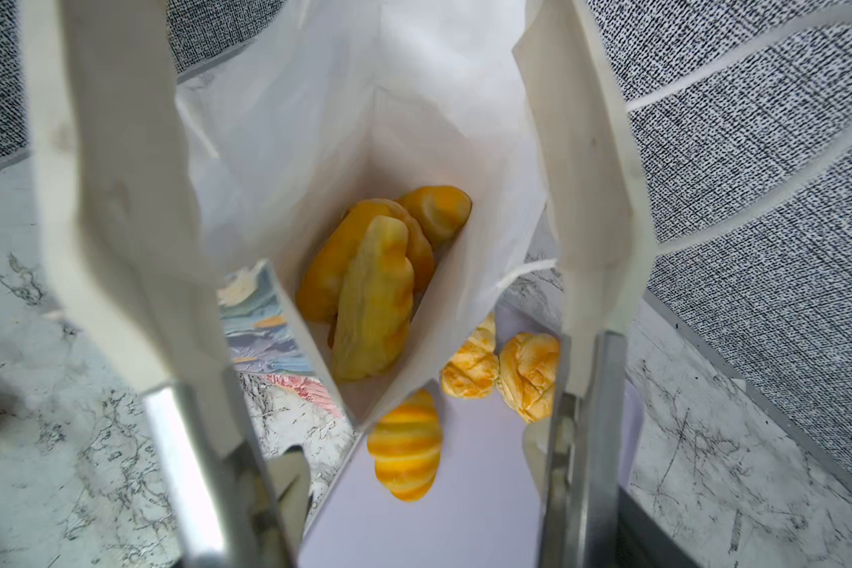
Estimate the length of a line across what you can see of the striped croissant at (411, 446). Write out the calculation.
True size ≈ 6.2 cm
Opposite edges: (374, 459), (442, 437)
Size in the image = √((442 - 374)² + (459 - 437)²) = 71 px
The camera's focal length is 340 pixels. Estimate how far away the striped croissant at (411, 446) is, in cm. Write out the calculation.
Distance = focal length × true size / size in the image = 340 × 6.2 / 71 = 29.7 cm
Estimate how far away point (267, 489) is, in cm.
6.1
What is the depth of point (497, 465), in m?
0.345
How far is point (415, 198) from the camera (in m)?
0.319
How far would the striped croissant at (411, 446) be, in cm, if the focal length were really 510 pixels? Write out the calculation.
Distance = focal length × true size / size in the image = 510 × 6.2 / 71 = 44.5 cm
